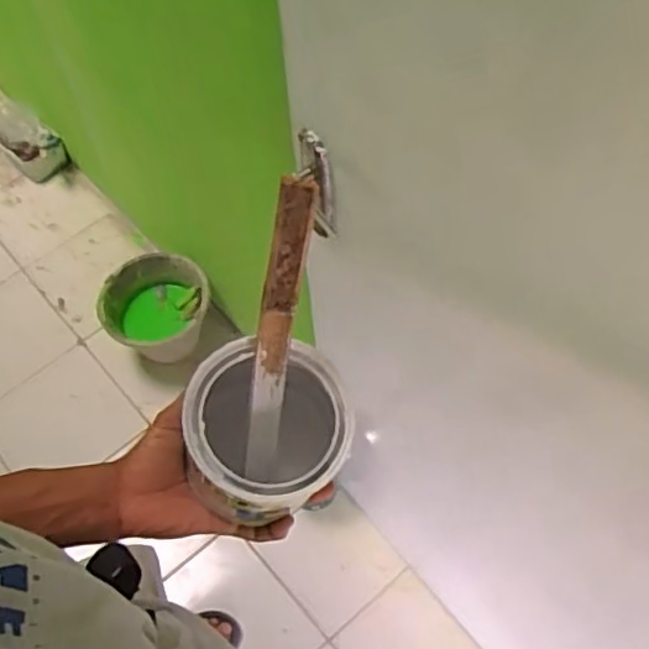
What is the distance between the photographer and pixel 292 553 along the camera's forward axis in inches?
59.25

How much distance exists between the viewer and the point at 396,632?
141.7cm

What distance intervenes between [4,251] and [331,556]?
1.293 meters

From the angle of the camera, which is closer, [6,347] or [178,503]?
[178,503]

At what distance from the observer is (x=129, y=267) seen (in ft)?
5.824

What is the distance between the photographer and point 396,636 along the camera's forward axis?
1.415 metres

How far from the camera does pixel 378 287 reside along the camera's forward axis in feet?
2.775

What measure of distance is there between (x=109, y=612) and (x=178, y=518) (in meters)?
0.126

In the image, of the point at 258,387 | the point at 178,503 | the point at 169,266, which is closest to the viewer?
the point at 258,387

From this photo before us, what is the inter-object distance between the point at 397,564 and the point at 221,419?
40.64 inches

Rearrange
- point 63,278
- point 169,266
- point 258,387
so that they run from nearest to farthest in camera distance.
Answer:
point 258,387
point 169,266
point 63,278

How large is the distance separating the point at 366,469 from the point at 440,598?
0.936 feet

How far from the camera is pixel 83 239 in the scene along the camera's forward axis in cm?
203.5

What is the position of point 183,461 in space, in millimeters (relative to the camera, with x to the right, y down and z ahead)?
(-105, 102, 540)

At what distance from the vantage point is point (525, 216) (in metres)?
0.573

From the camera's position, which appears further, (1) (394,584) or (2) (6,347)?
(2) (6,347)

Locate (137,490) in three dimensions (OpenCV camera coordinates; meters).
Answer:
(-0.135, 0.119, 0.520)

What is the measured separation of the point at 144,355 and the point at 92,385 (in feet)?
0.503

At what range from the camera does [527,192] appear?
0.558 m

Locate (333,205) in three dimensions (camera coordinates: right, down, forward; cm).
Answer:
(0.9, -13.1, 81.8)

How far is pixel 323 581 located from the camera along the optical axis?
1465 millimetres

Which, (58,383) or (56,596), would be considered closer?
(56,596)

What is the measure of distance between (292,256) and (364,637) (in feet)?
3.922
